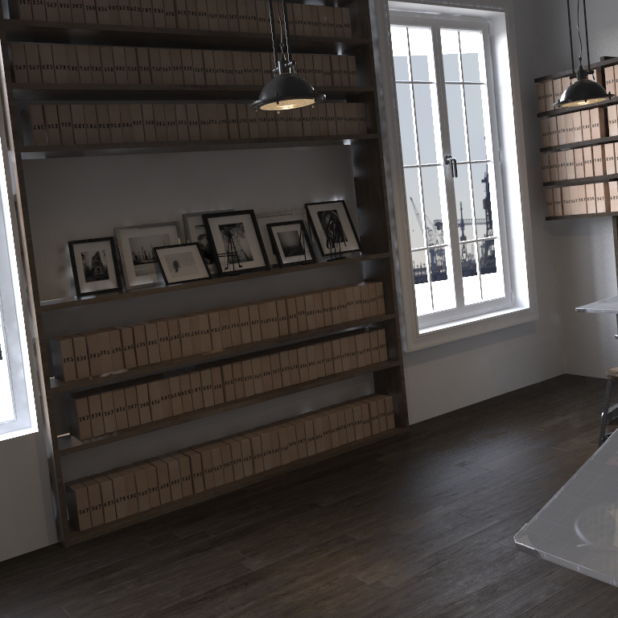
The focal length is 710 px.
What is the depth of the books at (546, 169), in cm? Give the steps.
Endpoints: (546, 153), (546, 182)
Real size ≈ 23.5 cm
Size in the image = 182 − 153 = 29 px
Depth = focal length × real size / size in the image = 710 × 23.5 / 29 = 575.3 cm
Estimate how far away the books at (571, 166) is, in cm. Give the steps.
Endpoints: (569, 149), (571, 179)
Real size ≈ 23.3 cm
Size in the image = √((571 − 569)² + (179 − 149)²) = 30 px
Depth = focal length × real size / size in the image = 710 × 23.3 / 30 = 551.4 cm
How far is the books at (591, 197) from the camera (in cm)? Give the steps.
Endpoints: (589, 184), (592, 213)
Real size ≈ 22.5 cm
Size in the image = √((592 − 589)² + (213 − 184)²) = 29 px
Depth = focal length × real size / size in the image = 710 × 22.5 / 29 = 550.9 cm
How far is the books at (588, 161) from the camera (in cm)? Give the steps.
Endpoints: (587, 146), (589, 177)
Real size ≈ 23.0 cm
Size in the image = √((589 − 587)² + (177 − 146)²) = 31 px
Depth = focal length × real size / size in the image = 710 × 23.0 / 31 = 526.8 cm
